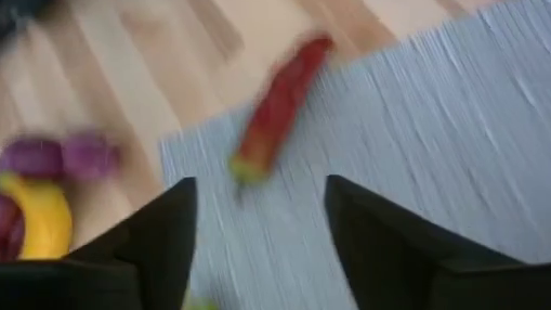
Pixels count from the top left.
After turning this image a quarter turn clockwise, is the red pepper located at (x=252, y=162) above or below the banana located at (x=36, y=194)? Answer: below
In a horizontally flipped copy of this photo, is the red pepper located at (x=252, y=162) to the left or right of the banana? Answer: left
